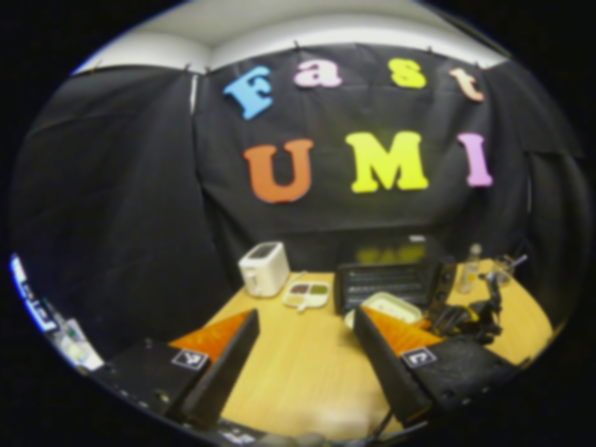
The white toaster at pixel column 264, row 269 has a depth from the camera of 597 mm.
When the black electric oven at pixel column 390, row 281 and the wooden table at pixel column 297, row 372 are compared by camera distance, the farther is the black electric oven.
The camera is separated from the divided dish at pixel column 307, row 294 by 600 mm.
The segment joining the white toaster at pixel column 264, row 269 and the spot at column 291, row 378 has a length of 376 mm.
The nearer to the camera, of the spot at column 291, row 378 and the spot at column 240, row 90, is the spot at column 291, row 378.
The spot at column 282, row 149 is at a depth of 760 mm.
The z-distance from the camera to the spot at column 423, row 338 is 78 mm.
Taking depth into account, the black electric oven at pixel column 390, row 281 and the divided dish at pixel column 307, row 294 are 271 mm apart.
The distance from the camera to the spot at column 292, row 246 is 829 mm.
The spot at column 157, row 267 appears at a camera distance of 602 mm.
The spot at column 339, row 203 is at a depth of 759 mm.
